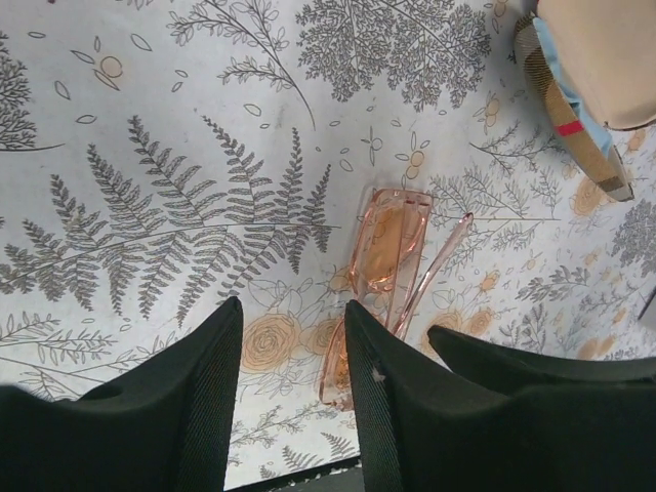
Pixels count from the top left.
How much further along its pointing direction must the tool tip go to reach the level of the blue cloth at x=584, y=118?
a) 0.042 m b) 0.072 m c) 0.206 m d) 0.122 m
d)
Say whether the lid at x=629, y=43 is left of the gripper.
a) Yes b) No
b)
find the forward offset of the lid at x=629, y=43 from the fingertips along the gripper's axis
a) 0.365 m b) 0.714 m c) 1.397 m d) 0.187 m
d)
Sideways, where's the blue cloth compared to the fingertips?
a) right: 0.153 m b) left: 0.153 m
a)
